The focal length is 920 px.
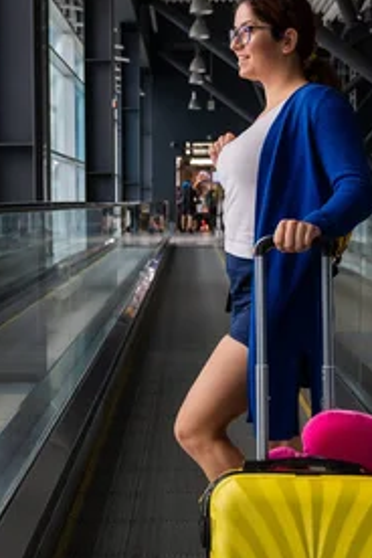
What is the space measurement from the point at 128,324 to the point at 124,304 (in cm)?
150

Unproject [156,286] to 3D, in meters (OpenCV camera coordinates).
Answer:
(-0.43, 0.10, 13.28)

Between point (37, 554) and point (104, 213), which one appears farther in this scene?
point (104, 213)

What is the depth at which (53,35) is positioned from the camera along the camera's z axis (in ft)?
70.8

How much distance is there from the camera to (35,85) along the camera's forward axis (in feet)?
27.7

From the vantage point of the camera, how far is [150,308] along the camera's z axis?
1086 centimetres

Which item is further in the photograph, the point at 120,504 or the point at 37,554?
the point at 120,504

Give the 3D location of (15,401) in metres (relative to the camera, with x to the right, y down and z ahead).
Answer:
(-0.82, 0.59, 4.42)

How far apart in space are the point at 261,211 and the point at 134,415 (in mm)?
3415

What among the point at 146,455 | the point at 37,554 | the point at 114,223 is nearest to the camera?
the point at 37,554

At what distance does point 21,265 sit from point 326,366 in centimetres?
305

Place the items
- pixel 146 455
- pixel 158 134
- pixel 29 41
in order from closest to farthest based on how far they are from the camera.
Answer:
pixel 146 455 → pixel 29 41 → pixel 158 134

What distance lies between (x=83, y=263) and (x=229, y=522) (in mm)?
6749

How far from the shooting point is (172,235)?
31897mm

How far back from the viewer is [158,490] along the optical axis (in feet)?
14.1

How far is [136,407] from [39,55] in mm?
4256

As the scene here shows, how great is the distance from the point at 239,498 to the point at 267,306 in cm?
62

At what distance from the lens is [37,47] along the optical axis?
8554 millimetres

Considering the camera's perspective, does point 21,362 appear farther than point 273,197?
Yes

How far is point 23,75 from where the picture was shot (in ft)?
27.7

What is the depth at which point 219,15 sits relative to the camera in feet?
109

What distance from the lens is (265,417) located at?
2236 mm

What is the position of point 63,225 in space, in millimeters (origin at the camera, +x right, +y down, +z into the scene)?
(-999, -438, 7470)
